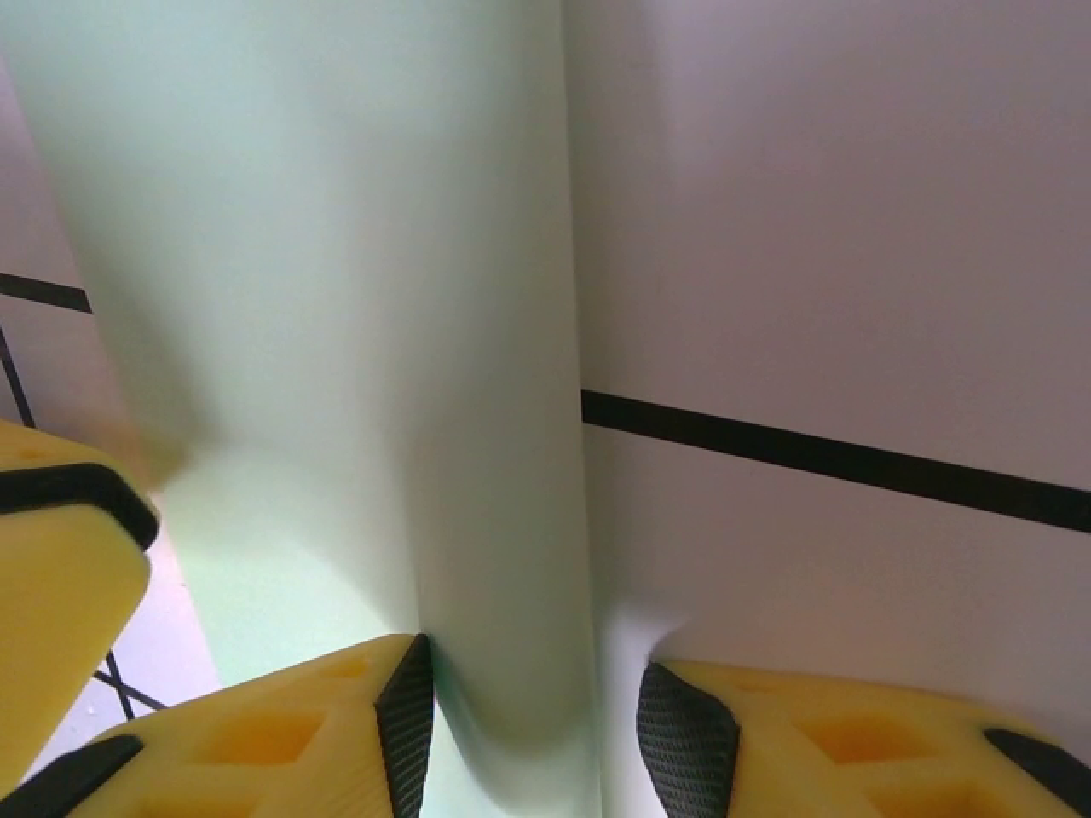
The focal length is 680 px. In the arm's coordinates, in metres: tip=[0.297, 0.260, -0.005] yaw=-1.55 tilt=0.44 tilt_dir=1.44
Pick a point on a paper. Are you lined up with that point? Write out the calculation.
Paper: at (343, 256)
Spot straight below the gripper: (559, 664)
Offset right in the picture ≈ -0.018 m
Offset up in the picture ≈ 0.057 m
Picture right, in the arm's axes = (cos(yaw), sin(yaw)) = (cos(-1.55), sin(-1.55)) = (0.021, -1.000)
Picture up, in the arm's axes = (-sin(yaw), cos(yaw)) = (1.000, 0.021)
Move = offset right × picture right + offset up × picture up = -0.018 × (0.021, -1.000) + 0.057 × (1.000, 0.021) = (0.057, 0.019) m
New position = tip + move = (0.297, 0.260) + (0.057, 0.019) = (0.354, 0.279) m
Length of the move = √(0.057² + 0.019²) = 0.060 m
Lined up (within 0.02 m)? 0.060 ≥ 0.02, so no
